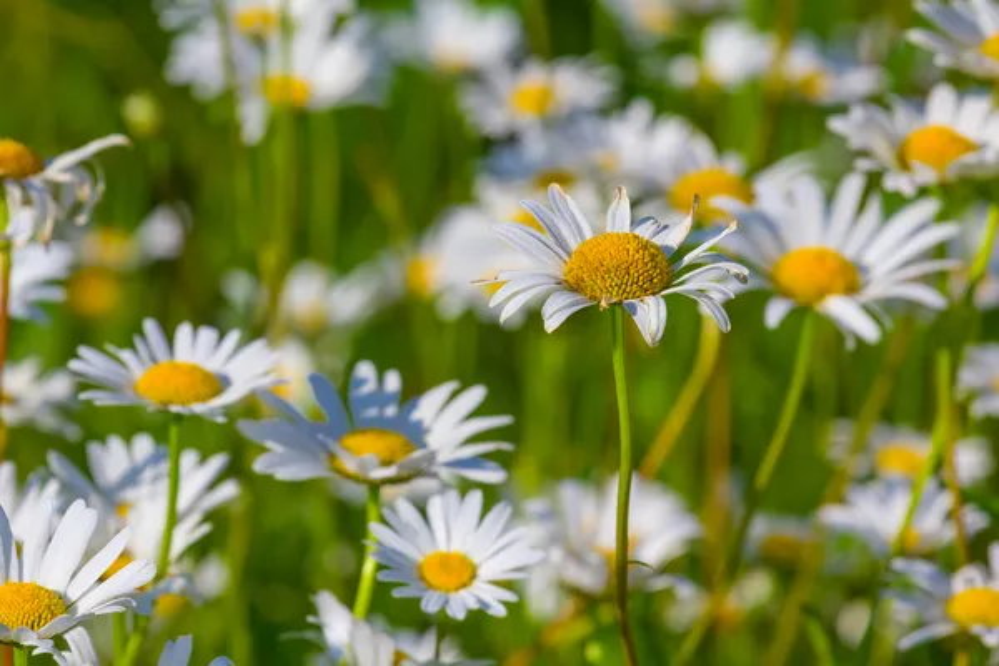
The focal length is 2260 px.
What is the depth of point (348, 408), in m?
0.422
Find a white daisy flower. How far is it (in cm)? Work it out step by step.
Pixel: (378, 435)
Endpoints: (242, 432), (511, 422)
Size in pixels = sqrt((511 - 242)**2 + (432 - 422)**2) = 269 px
Actual size ~ 4.8 cm
Depth = focal length * actual size / size in pixels = 2260 * 4.8 / 269 = 40.3 cm
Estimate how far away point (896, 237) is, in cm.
45.6
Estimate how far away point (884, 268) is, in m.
0.456
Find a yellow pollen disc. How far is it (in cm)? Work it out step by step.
Pixel: (618, 268)
Endpoints: (565, 268), (671, 268)
Size in pixels = 671 - 565 = 106 px
Actual size ~ 1.8 cm
Depth = focal length * actual size / size in pixels = 2260 * 1.8 / 106 = 38.4 cm
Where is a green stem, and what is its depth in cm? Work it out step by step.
Pixel: (170, 497)
Endpoints: (162, 578), (177, 415)
Size in pixels = sqrt((177 - 162)**2 + (578 - 415)**2) = 164 px
Actual size ~ 2.8 cm
Depth = focal length * actual size / size in pixels = 2260 * 2.8 / 164 = 38.6 cm
